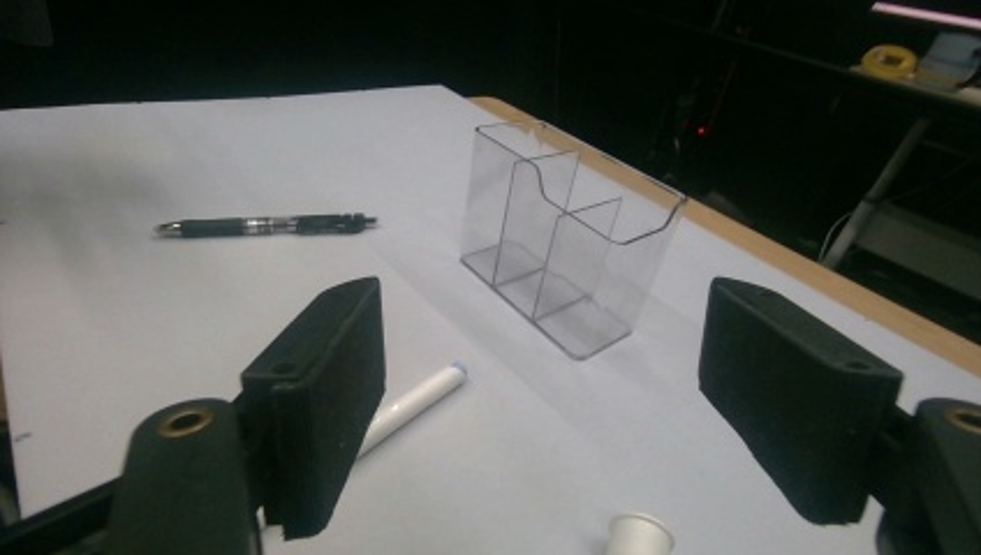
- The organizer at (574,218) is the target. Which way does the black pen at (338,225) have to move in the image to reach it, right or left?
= right
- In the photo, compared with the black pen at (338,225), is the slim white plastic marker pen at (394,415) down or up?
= down
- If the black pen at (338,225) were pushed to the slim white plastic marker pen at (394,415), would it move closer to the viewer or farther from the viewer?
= closer
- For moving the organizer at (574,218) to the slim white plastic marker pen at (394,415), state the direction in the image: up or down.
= down
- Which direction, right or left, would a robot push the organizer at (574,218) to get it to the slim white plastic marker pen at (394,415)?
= left
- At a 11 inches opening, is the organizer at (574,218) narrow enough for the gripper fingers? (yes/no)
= Yes.
